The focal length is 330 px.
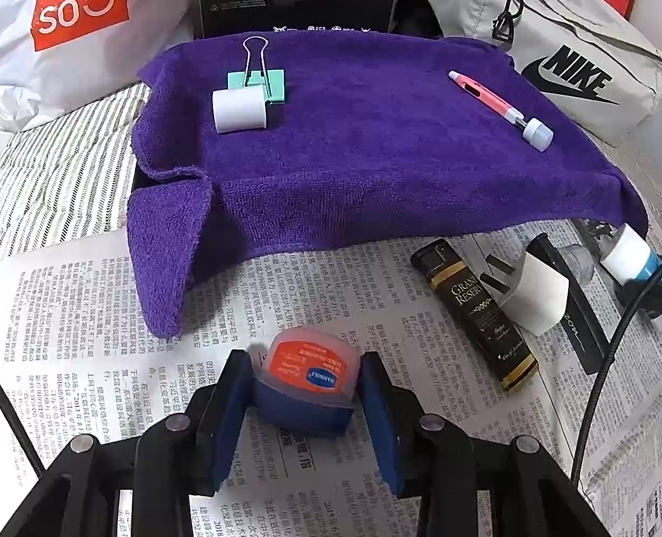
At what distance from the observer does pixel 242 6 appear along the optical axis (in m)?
0.24

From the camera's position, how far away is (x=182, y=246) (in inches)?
4.32

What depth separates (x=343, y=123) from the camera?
206 mm

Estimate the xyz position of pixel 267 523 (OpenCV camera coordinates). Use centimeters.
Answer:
(-2.0, 8.9, 8.8)

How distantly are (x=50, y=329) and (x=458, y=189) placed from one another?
0.670ft

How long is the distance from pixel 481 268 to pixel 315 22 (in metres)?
0.31

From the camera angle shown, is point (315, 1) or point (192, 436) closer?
point (192, 436)

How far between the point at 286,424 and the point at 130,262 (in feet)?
0.34

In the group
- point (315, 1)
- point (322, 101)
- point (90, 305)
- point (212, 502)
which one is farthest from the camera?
point (315, 1)

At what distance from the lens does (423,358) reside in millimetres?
131

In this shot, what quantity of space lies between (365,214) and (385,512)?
0.12 meters

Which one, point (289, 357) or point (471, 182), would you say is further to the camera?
point (471, 182)

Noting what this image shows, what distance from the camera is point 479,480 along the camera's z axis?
0.06m

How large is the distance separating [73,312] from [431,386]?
0.16 metres

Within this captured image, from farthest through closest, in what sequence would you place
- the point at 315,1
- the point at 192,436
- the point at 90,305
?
the point at 315,1 > the point at 90,305 > the point at 192,436

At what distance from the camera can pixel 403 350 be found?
13.2 centimetres

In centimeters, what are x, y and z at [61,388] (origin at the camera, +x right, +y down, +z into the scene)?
(-11.5, 5.2, 9.9)

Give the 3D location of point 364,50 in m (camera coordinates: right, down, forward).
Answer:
(0.035, -0.202, 0.257)

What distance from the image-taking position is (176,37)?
0.24 meters

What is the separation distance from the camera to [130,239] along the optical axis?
0.364 feet

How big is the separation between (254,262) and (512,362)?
0.12 m

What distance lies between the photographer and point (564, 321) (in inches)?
5.70

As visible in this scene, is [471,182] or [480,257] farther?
[480,257]
